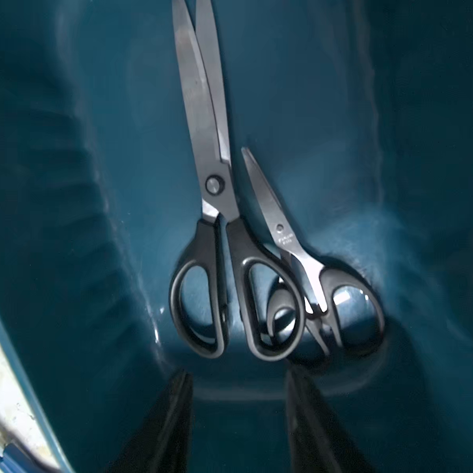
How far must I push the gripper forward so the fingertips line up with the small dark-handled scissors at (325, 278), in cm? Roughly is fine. 5
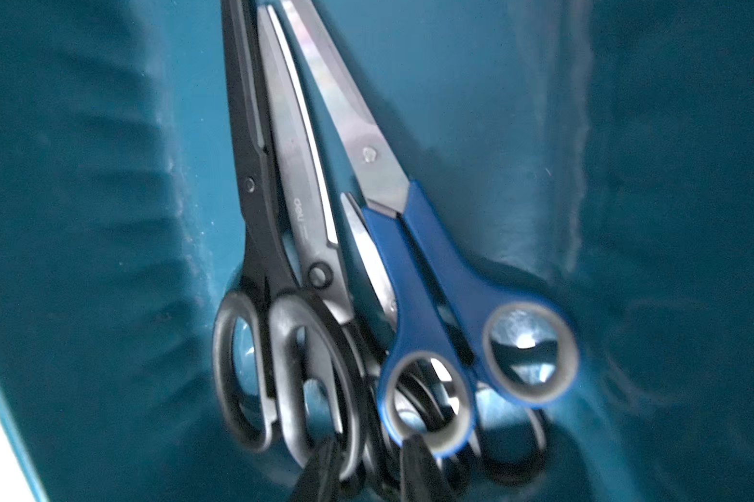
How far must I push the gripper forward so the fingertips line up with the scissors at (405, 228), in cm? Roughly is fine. 4
